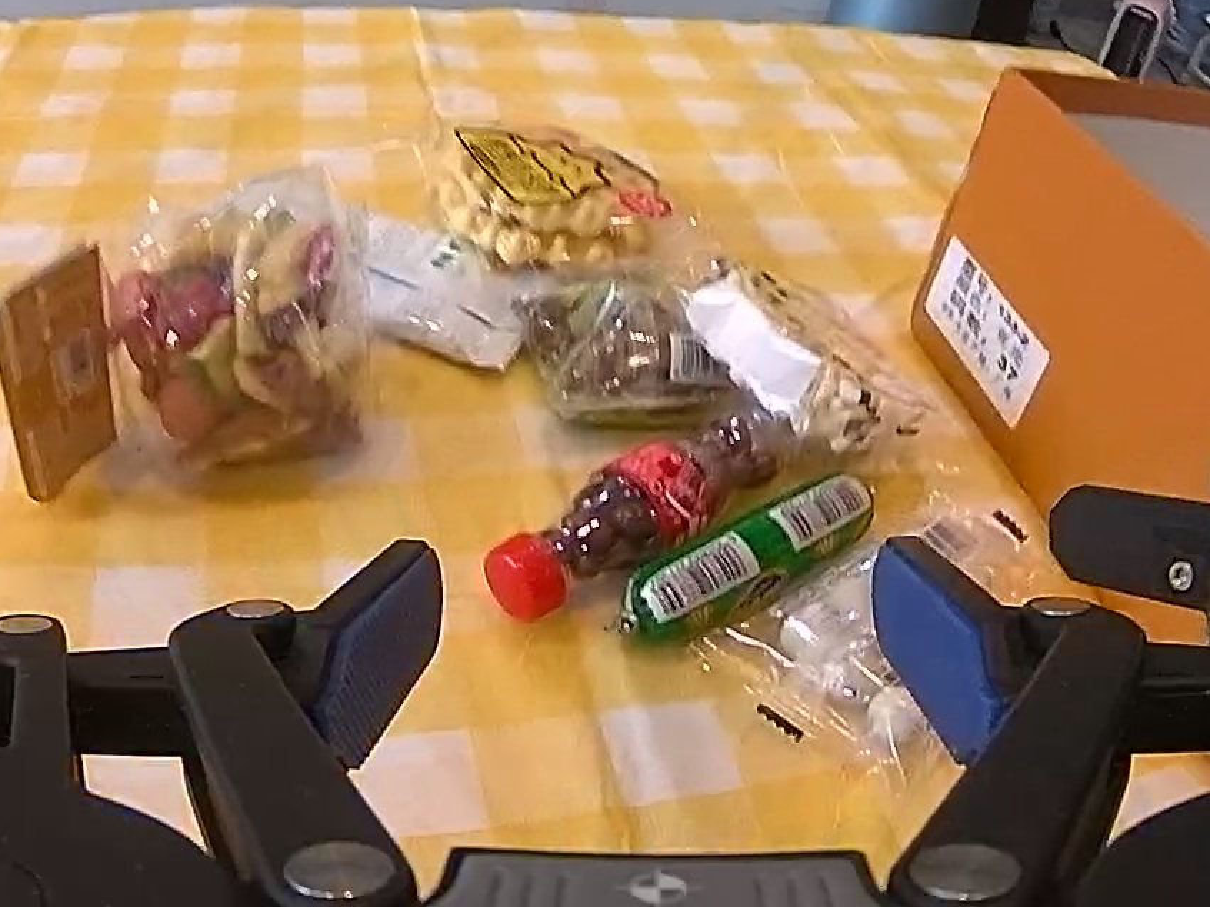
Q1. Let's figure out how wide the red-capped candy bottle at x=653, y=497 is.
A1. 2.7 centimeters

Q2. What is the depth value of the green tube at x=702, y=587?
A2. 26.0 centimeters

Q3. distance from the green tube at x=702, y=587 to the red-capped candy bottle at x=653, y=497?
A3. 2.7 centimeters

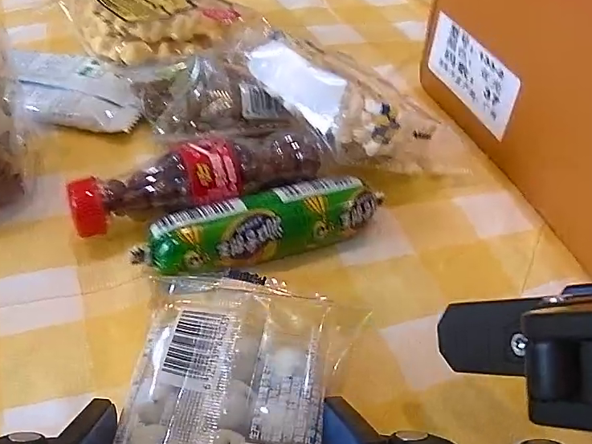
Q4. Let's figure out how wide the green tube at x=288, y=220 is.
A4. 2.3 centimeters

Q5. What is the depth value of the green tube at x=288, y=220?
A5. 20.1 centimeters

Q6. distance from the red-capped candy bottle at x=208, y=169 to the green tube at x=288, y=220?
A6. 3.3 centimeters

